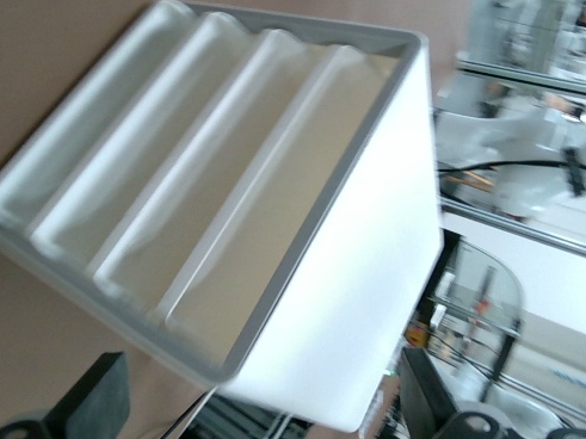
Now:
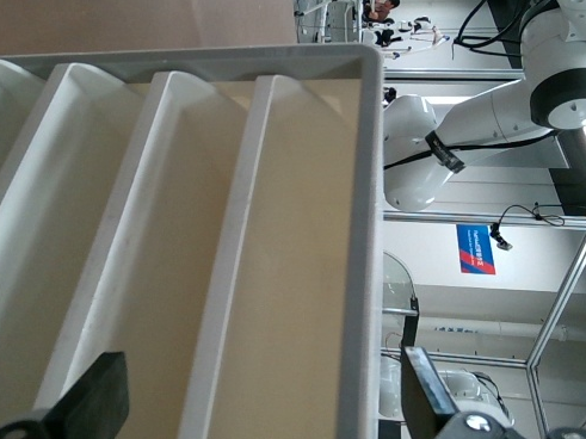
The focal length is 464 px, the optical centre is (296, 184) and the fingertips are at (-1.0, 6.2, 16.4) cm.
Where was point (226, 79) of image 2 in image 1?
[315, 42]
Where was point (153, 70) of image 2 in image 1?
[267, 26]
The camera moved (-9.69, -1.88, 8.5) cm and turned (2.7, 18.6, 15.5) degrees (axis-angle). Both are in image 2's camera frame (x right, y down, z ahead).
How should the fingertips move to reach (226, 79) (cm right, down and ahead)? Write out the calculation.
Match in image 1: (315, 42)
Lens distortion: small
With the camera's turn undone = (315, 42) rotated by (-2.7, -18.6, -15.5) degrees = (125, 80)
Shift in x = 125 - 226 = -101 px
Pixels from centre = 125 - 296 = -171 px
Depth = (focal length * move right - pixels from centre * move ahead) / shift = (464 * (-9.69) - (-171) * 8.5) / (-101) = (-4496.16 - (-1453.5)) / (-101) = -3042.66 / (-101) = 30.1 cm
Right of the camera = (x - centre x) * depth / focal length = (226 - 296) * 30.1 / 464 = -4.5 cm
Down from the camera = (y - centre y) * depth / focal length = (79 - 184) * 30.1 / 464 = -6.8 cm
From the fingertips = (right, down, depth) - fingertips = (-4.5, -6.8, 30.1) - (-1.0, 6.2, 16.4) = (-3.5, -13.0, 13.7) cm
Would closing now pinch that exact spot? no
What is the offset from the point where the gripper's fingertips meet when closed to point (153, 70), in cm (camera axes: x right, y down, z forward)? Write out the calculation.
Match in image 1: (267, 26)
Lens distortion: small
With the camera's turn undone = (267, 26) rotated by (-2.7, -18.6, -15.5) degrees = (67, 72)
Shift in x = 67 - 153 = -86 px
Pixels from centre = 67 - 296 = -229 px
Depth = (focal length * move right - pixels from centre * move ahead) / shift = (464 * (-9.69) - (-229) * 8.5) / (-86) = (-4496.16 - (-1946.5)) / (-86) = -2549.66 / (-86) = 29.6 cm
Right of the camera = (x - centre x) * depth / focal length = (153 - 296) * 29.6 / 464 = -9.1 cm
Down from the camera = (y - centre y) * depth / focal length = (70 - 184) * 29.6 / 464 = -7.3 cm
From the fingertips = (right, down, depth) - fingertips = (-9.1, -7.3, 29.6) - (-1.0, 6.2, 16.4) = (-8.1, -13.5, 13.2) cm
Would closing now pinch that exact spot? no
